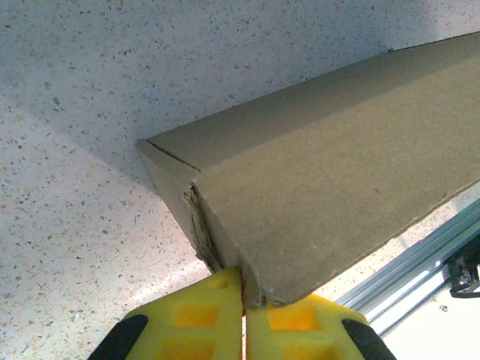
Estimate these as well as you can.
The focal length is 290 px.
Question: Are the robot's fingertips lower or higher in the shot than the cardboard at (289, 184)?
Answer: Lower.

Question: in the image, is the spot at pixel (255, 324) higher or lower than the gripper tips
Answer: Lower.

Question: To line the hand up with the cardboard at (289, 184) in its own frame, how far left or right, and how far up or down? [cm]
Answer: Right 1.5 centimetres, up 2.6 centimetres.

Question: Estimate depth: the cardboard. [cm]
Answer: 10.0 centimetres.

